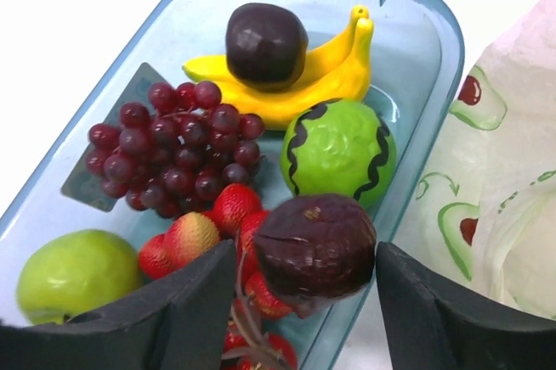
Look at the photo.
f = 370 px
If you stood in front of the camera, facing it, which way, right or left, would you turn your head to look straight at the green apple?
Right.
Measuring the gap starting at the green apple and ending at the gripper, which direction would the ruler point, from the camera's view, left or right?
Right.
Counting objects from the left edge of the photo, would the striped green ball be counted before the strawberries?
No.
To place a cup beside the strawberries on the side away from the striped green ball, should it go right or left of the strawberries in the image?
Left.
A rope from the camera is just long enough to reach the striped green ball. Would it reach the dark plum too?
Yes.
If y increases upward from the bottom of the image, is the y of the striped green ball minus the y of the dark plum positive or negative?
Positive.
